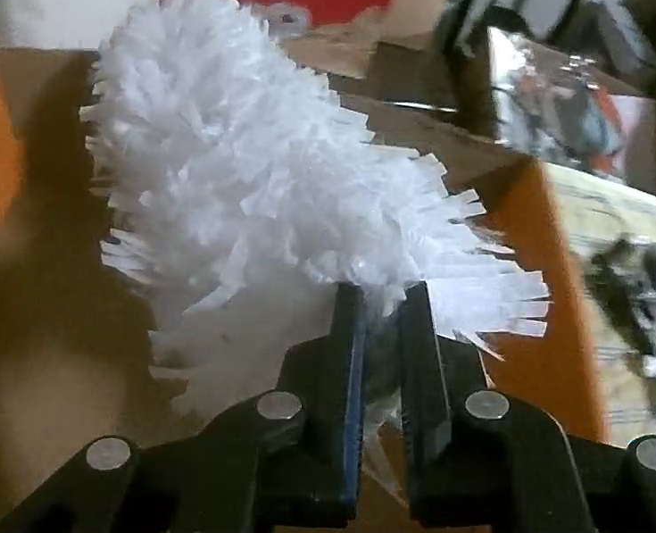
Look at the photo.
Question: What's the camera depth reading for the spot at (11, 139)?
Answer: roughly 26.9 cm

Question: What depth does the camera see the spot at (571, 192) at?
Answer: roughly 40.2 cm

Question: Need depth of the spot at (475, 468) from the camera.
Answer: roughly 7.4 cm

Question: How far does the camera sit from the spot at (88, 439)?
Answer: roughly 23.4 cm

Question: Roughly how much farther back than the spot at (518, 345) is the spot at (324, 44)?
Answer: roughly 39.2 cm

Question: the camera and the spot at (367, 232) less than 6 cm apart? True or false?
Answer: false

